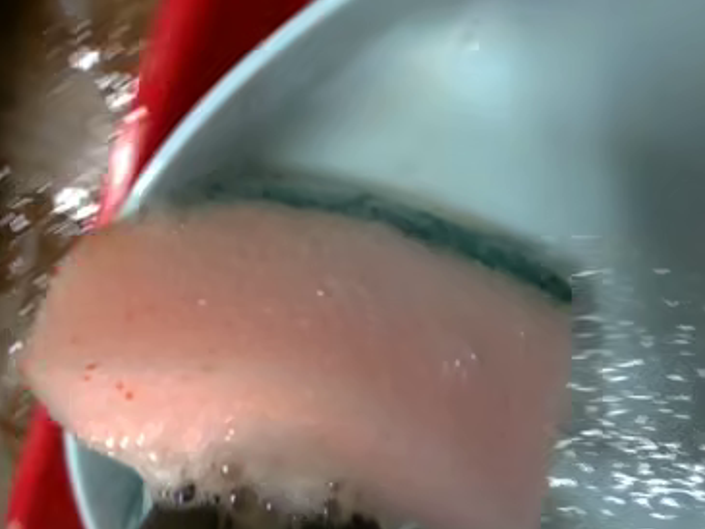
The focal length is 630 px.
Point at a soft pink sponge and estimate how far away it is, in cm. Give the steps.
Pixel: (277, 354)
Edges: (43, 317), (561, 401)
Apparent span = sqrt((561 - 43)^2 + (401 - 317)^2) = 525 px
Real span: about 6.5 cm
Depth = focal length * real span / apparent span = 630 * 6.5 / 525 = 7.8 cm
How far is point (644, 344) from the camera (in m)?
0.080
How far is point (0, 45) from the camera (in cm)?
9.5
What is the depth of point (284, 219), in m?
0.077
